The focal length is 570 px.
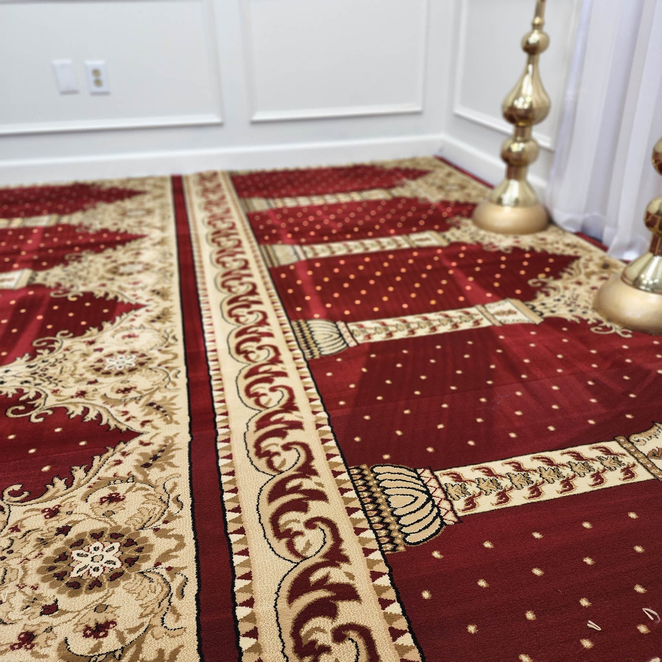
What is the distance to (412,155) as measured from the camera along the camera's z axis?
3.08 m

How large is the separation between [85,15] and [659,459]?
9.01ft

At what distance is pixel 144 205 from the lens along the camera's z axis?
2.40 metres

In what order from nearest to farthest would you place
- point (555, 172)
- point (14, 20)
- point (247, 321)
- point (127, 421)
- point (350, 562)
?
point (350, 562)
point (127, 421)
point (247, 321)
point (555, 172)
point (14, 20)

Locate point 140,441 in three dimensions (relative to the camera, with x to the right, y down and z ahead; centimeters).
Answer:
(-36, 21, 107)

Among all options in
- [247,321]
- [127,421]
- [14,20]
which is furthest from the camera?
[14,20]

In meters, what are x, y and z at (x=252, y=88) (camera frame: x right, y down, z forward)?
(-0.38, -1.17, 2.76)

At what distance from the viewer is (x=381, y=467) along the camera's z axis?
39.5 inches

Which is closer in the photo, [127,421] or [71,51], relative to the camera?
[127,421]

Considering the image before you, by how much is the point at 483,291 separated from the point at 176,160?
1836mm

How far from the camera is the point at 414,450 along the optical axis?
1043 mm

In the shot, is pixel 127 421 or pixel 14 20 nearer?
pixel 127 421

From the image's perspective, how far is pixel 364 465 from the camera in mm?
1006

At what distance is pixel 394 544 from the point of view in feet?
2.81

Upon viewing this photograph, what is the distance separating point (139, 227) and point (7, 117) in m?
1.04

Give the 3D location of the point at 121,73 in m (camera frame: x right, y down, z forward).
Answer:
(-0.97, -1.19, 2.63)

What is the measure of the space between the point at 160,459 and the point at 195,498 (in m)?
0.13

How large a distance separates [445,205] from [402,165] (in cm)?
68

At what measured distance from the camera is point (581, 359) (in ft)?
4.27

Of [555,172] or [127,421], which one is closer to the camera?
[127,421]

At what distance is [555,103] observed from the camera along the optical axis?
6.87 ft

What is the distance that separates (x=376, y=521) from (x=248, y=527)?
0.20m

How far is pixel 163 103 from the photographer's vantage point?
2.72m
